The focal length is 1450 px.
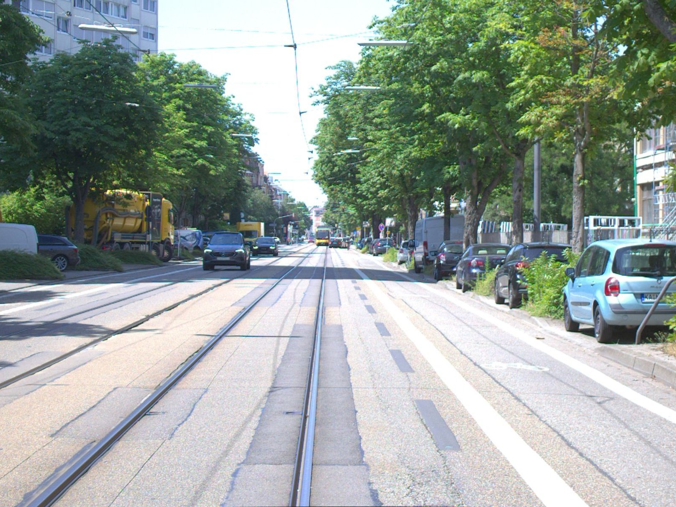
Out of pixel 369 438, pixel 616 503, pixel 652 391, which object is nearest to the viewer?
pixel 616 503

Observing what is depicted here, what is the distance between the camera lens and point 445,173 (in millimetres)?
57451

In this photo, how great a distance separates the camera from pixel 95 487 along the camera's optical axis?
8.71 m

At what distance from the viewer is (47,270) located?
150 feet

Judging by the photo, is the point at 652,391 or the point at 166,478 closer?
the point at 166,478

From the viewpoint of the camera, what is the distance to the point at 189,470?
9.40m

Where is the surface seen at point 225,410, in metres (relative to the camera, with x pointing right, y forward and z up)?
(-0.98, 12.69, -1.37)

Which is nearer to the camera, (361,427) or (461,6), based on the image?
(361,427)

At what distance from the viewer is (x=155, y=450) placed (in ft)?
33.8

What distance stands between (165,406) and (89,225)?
5927 cm

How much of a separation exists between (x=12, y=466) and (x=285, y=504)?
220cm

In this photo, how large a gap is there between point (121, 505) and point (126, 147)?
6158cm

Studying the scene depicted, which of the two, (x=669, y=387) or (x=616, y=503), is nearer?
(x=616, y=503)

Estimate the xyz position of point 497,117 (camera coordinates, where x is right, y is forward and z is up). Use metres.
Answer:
(4.18, 37.83, 3.53)

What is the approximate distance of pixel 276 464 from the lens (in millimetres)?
9664

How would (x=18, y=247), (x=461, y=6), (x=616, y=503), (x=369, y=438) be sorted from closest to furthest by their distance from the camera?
1. (x=616, y=503)
2. (x=369, y=438)
3. (x=461, y=6)
4. (x=18, y=247)

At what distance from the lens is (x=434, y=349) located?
19.8 metres

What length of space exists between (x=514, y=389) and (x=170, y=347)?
5.83 meters

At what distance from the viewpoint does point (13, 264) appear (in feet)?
149

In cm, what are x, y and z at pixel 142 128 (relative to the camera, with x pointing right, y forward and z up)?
(-957, 7089, 607)

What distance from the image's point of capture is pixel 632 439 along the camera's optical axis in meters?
11.5

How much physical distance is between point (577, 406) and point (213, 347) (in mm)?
7087

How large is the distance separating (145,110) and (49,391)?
188 ft
